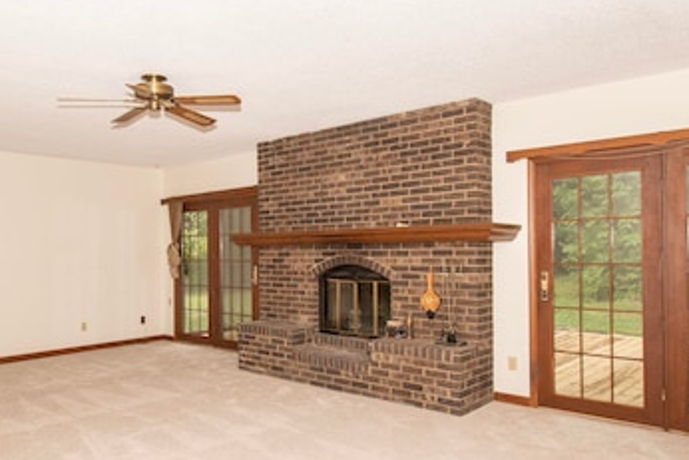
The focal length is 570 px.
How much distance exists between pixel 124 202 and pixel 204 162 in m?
1.21

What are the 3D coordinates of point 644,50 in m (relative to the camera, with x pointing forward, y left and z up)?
(3.74, -1.74, 1.05)

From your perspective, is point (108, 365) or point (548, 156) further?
point (108, 365)

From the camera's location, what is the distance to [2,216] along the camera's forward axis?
6.06 meters

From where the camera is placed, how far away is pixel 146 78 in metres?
3.47

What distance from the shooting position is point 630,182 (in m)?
4.38

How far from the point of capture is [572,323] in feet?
15.0

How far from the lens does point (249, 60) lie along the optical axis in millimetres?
3530

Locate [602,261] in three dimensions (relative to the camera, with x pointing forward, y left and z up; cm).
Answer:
(447, -184, -24)

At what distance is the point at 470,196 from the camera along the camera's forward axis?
4.77 meters

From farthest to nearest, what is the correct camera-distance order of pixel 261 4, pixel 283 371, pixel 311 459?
pixel 283 371 > pixel 311 459 > pixel 261 4

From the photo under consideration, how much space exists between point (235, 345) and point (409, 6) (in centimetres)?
507

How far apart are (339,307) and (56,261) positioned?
359 cm

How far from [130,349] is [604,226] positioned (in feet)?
17.7

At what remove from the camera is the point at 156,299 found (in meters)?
7.69

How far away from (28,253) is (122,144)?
1.82 m

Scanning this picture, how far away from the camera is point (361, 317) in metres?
5.46

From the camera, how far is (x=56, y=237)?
658 cm

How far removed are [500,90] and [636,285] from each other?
1.69m

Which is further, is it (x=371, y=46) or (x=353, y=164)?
(x=353, y=164)

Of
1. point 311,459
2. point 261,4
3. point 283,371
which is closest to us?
point 261,4

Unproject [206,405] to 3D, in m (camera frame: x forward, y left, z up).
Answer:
(4.40, 1.12, -1.40)

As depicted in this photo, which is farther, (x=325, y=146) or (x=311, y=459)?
(x=325, y=146)
